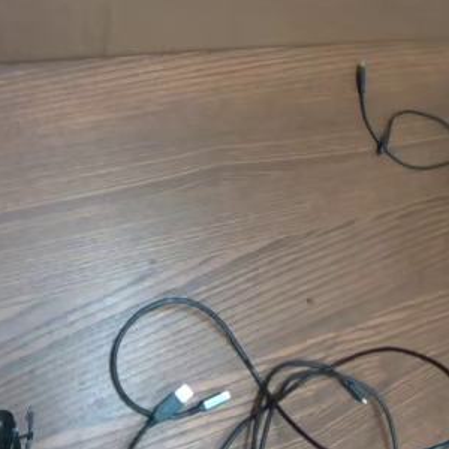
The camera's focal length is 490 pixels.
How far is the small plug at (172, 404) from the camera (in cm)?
44.9
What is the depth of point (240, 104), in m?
0.595
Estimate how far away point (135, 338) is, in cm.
47.1
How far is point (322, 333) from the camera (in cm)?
54.9
